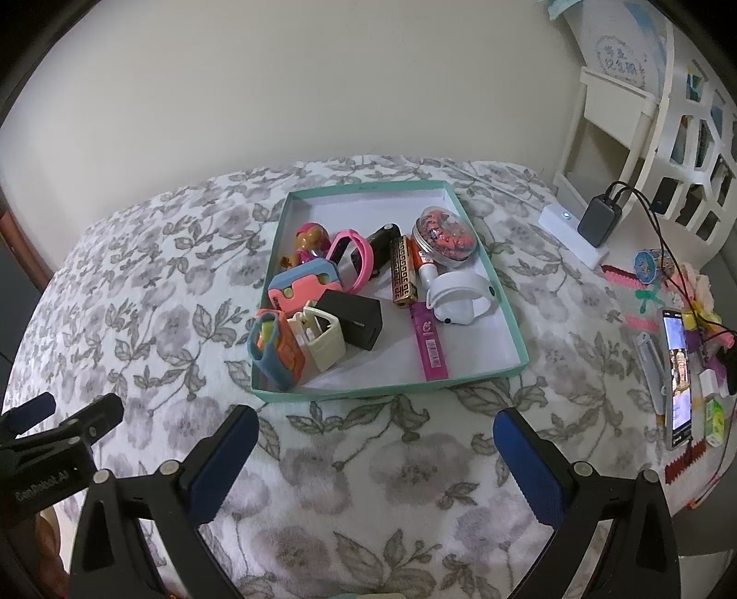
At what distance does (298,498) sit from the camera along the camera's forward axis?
0.19m

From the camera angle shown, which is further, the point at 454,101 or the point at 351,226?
the point at 454,101

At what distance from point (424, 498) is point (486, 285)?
188 millimetres

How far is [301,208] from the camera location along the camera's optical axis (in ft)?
1.25

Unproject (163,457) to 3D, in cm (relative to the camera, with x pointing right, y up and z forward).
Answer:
(-20.6, -13.0, 19.7)

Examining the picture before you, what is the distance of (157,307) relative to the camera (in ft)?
0.99

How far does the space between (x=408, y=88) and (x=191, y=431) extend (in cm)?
61.3

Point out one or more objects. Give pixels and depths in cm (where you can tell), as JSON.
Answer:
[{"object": "cream holder", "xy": [322, 338], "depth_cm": 20.8}, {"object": "teal box tray", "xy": [476, 347], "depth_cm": 25.2}, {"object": "magenta strip", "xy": [430, 343], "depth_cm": 24.5}, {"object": "pink band", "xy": [353, 257]}, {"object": "black block", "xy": [357, 319], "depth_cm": 22.5}, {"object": "white clip", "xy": [460, 294], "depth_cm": 24.8}]

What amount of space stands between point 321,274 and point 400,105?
40.9cm

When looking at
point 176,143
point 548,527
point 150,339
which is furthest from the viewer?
point 176,143

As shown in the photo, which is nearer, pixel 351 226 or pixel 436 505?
pixel 436 505

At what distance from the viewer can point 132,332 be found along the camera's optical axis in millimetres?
280

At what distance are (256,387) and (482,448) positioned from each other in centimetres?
19.2

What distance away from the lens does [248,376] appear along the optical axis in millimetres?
247

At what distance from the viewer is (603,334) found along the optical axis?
0.834 ft

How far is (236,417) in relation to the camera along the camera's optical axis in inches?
3.59

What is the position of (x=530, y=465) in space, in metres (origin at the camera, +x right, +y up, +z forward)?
(0.051, -0.045, 0.073)

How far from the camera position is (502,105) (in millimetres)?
389
